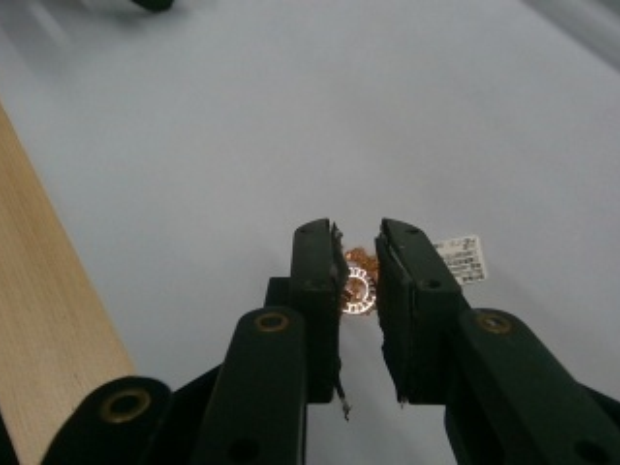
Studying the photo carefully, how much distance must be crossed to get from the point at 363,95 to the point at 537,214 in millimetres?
79

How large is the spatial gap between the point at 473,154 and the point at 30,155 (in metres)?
0.175

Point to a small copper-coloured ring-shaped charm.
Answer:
[357, 283]

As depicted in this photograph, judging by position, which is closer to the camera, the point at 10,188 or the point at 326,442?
the point at 326,442

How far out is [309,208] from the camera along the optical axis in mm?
153

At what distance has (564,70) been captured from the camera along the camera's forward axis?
0.531ft

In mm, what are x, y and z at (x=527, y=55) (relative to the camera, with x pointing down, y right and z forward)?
(-71, 88, 166)

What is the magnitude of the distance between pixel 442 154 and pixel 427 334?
9.7 cm

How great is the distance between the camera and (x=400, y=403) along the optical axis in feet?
0.413

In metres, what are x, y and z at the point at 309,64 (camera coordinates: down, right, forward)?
(-0.071, 0.000, 0.177)

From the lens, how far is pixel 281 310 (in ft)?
0.244

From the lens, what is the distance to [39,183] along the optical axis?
0.184m

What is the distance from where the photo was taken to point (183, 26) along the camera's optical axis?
0.629 ft

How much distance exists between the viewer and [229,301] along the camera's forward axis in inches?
5.66

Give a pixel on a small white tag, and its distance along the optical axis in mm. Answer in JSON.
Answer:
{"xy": [464, 258], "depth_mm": 137}

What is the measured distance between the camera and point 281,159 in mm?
161

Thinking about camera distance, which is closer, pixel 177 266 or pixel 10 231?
pixel 177 266

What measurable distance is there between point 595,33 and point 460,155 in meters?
0.081

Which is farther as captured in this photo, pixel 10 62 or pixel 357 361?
pixel 10 62
